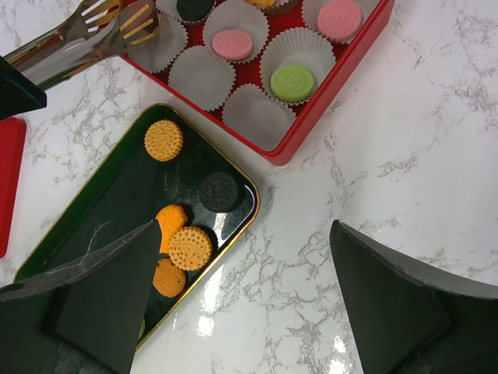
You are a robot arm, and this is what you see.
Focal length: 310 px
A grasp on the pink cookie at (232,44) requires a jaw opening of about 0.044 m.
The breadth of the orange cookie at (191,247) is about 0.046 m.
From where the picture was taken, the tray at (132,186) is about 0.369 m away.
